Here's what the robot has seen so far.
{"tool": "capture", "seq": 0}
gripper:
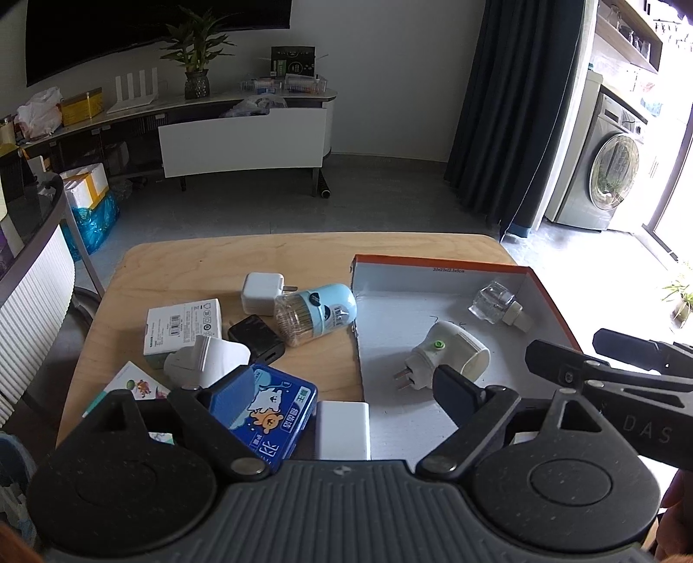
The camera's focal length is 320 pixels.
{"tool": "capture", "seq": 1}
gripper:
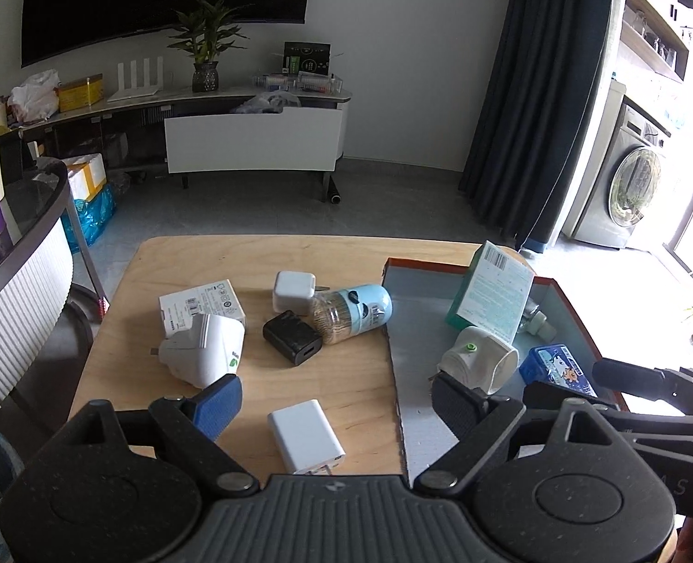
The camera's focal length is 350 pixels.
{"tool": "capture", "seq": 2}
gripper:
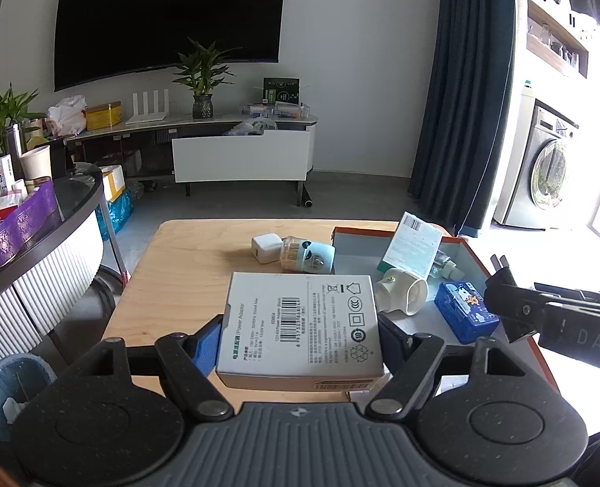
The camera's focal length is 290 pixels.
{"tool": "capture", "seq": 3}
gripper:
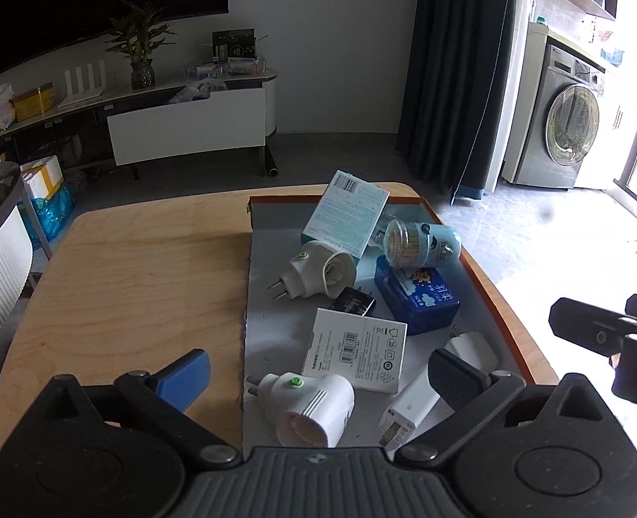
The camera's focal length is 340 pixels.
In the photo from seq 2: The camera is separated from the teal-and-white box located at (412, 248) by 37.6 centimeters.
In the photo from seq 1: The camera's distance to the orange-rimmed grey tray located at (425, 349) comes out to 31.5 centimeters.
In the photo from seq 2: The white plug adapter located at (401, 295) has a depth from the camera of 31.5 centimeters.
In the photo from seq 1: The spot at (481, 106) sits 139.9 centimeters from the camera.
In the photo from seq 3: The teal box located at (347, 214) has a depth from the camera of 35.4 centimeters.
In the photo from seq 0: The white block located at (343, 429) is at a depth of 21.1 centimeters.
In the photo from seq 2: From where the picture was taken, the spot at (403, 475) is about 3.8 centimeters away.
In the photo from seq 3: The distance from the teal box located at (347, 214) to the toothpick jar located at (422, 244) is 9.4 centimeters.
